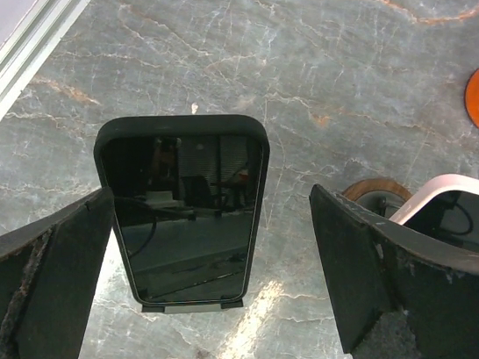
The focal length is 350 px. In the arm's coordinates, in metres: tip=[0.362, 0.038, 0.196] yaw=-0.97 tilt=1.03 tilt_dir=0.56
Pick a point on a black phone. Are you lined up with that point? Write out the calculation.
Black phone: at (183, 213)
Where the gripper would land if lowered straight down: (210, 196)
Gap right in the image ≈ -0.013 m
Gap up in the image ≈ -0.008 m
Image right, in the arm's axes = (cos(yaw), sin(yaw)) = (cos(-0.97), sin(-0.97)) = (0.565, -0.825)
Image up, in the arm's axes = (-sin(yaw), cos(yaw)) = (0.825, 0.565)
Move = gap right * image right + gap up * image up = -0.013 * (0.565, -0.825) + (-0.008) * (0.825, 0.565) = (-0.014, 0.006) m
Goal = tip + move = (0.362, 0.038) + (-0.014, 0.006) = (0.348, 0.044) m
Distance to move = sqrt((-0.014)^2 + 0.006^2) = 0.015 m
Lined up (within 0.02 m)? 0.015 < 0.02, so yes
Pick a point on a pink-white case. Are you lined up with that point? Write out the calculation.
Pink-white case: at (456, 208)
Where the gripper would land if lowered straight down: (210, 196)
Gap right in the image ≈ 0.158 m
Gap up in the image ≈ -0.008 m
Image right, in the arm's axes = (cos(yaw), sin(yaw)) = (cos(-0.97), sin(-0.97)) = (0.565, -0.825)
Image up, in the arm's axes = (-sin(yaw), cos(yaw)) = (0.825, 0.565)
Move = gap right * image right + gap up * image up = 0.158 * (0.565, -0.825) + (-0.008) * (0.825, 0.565) = (0.083, -0.135) m
Goal = tip + move = (0.362, 0.038) + (0.083, -0.135) = (0.445, -0.097) m
Distance to move = sqrt(0.083^2 + (-0.135)^2) = 0.158 m
Lined up (within 0.02 m)? 0.158 >= 0.02, so no
